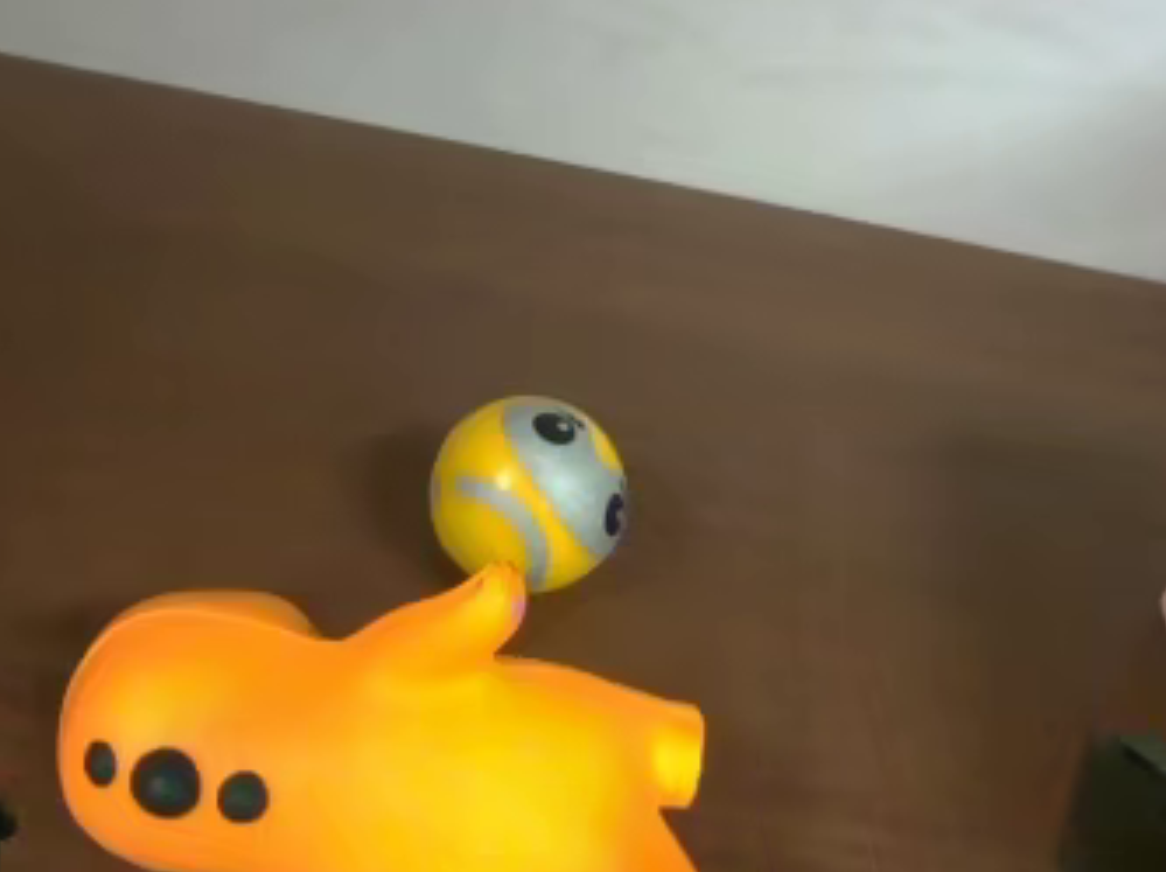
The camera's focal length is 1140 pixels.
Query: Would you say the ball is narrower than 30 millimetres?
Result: no
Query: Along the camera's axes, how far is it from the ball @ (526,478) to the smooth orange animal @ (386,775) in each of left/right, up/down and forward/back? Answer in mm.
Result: 26 millimetres left, 50 millimetres down, 92 millimetres back
